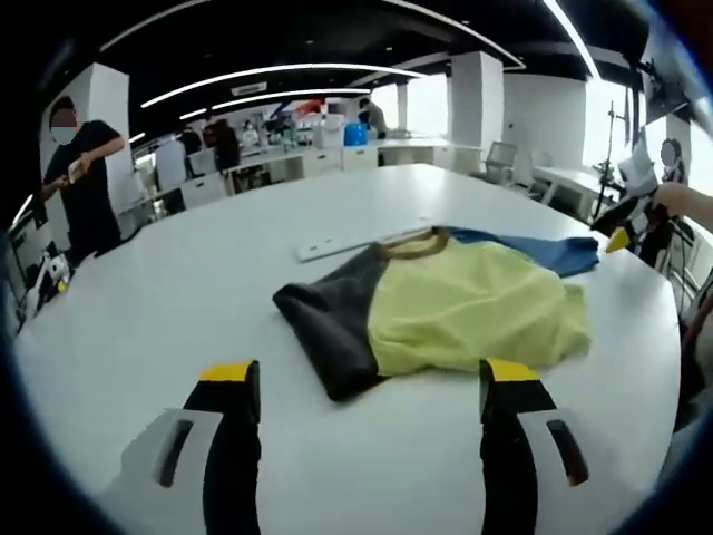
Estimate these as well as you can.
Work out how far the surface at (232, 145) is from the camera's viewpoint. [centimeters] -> 167.4
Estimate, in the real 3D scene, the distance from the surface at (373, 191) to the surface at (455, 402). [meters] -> 0.595
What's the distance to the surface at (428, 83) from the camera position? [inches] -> 156.6
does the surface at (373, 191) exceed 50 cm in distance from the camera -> Yep.
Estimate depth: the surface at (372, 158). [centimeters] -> 226.2
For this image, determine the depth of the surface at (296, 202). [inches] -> 24.0
